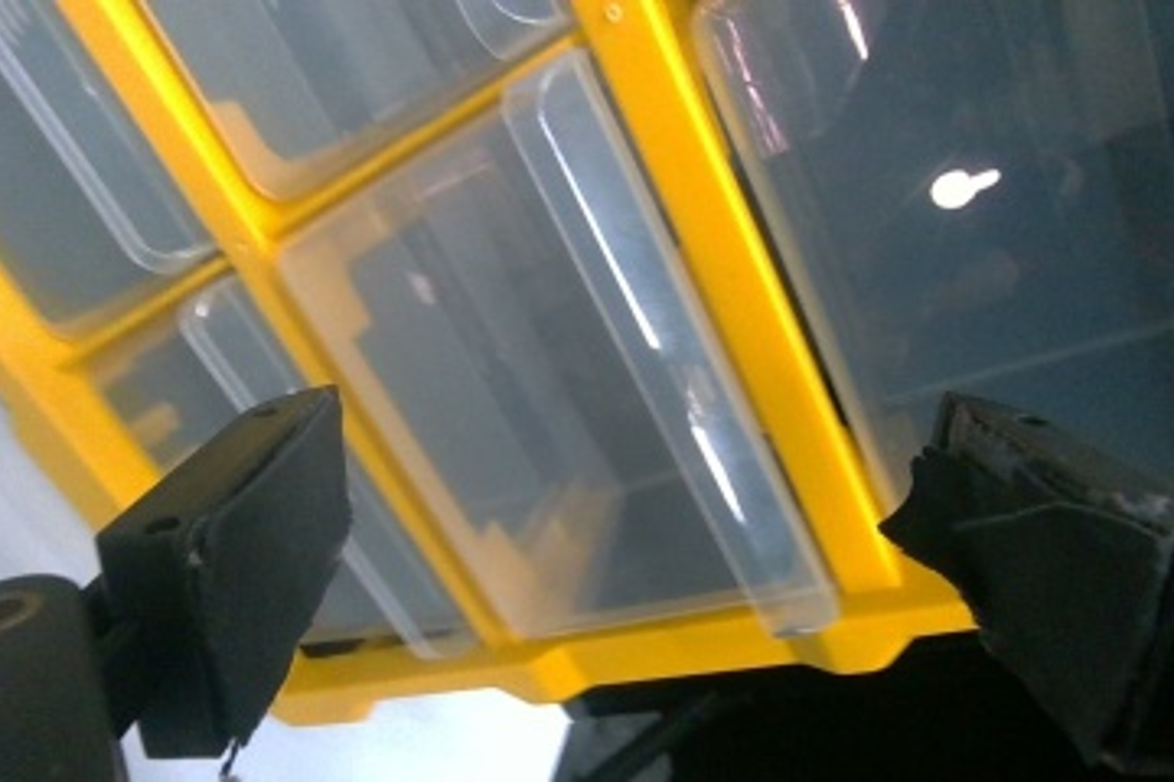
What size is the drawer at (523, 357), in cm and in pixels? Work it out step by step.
True size: about 11.5 cm
Endpoints: (428, 151), (644, 618)
Size in pixels = sqrt((644 - 428)^2 + (618 - 151)^2) = 515 px
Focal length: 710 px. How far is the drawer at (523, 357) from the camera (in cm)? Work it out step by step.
Depth = focal length * true size / size in pixels = 710 * 11.5 / 515 = 15.9 cm
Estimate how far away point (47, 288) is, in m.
0.19
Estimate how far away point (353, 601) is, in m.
0.21
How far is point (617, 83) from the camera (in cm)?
11.6
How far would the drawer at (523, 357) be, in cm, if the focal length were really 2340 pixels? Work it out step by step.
Depth = focal length * true size / size in pixels = 2340 * 11.5 / 515 = 52.3 cm
